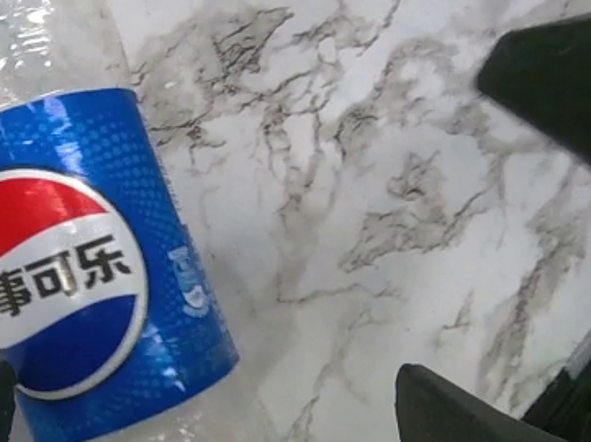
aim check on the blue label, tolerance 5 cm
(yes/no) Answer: Yes.
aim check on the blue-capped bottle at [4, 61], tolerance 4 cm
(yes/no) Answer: No.
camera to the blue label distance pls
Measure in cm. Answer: 14.4
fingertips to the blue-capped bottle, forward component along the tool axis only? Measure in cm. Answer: 5.5
